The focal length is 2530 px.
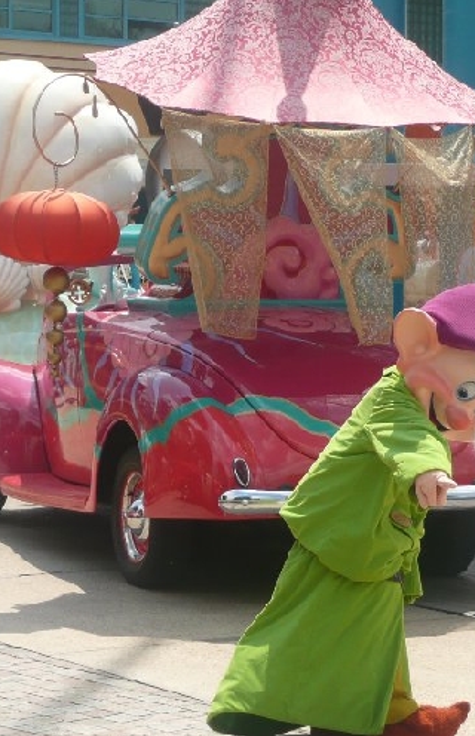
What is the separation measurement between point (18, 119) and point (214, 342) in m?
9.09

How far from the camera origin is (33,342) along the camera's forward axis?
66.3 ft

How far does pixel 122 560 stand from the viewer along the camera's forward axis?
11.4 meters

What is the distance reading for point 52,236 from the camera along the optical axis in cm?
1192

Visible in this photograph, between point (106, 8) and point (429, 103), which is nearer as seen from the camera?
point (429, 103)

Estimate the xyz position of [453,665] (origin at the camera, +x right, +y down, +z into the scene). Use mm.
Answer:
(786, 1084, 9206)

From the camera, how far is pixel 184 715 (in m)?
8.03

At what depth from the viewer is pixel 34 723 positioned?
7.84 metres

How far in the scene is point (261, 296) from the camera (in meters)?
11.8

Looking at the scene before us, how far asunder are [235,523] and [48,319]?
141 cm

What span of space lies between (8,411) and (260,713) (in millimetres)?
6198

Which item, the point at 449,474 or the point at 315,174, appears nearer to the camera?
the point at 449,474

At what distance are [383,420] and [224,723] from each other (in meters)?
1.04

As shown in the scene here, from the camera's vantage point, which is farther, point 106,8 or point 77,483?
point 106,8

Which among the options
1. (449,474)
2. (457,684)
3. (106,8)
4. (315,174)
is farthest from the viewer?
(106,8)

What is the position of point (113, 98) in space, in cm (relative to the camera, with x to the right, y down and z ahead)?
(-58, -127, 1190)

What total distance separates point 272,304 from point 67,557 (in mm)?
1693

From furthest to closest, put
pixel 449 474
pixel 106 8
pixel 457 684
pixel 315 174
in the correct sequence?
1. pixel 106 8
2. pixel 315 174
3. pixel 457 684
4. pixel 449 474

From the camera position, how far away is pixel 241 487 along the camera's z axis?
10467 millimetres

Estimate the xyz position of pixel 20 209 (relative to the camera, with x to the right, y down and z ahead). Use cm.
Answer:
(-104, -75, 1210)

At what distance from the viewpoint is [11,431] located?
43.4 ft

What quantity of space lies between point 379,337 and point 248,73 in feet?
4.38

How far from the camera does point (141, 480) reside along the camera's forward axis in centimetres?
1112
